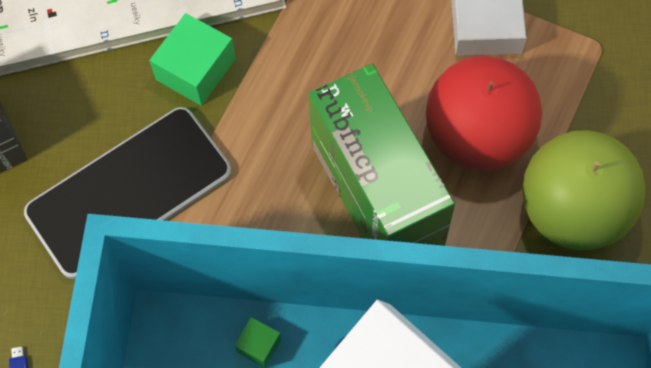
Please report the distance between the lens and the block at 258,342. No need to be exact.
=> 79 cm
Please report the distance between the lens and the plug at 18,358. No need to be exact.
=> 81 cm
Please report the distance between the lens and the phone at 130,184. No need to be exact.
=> 85 cm
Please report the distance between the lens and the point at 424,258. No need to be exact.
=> 71 cm
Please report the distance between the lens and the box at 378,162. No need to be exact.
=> 76 cm
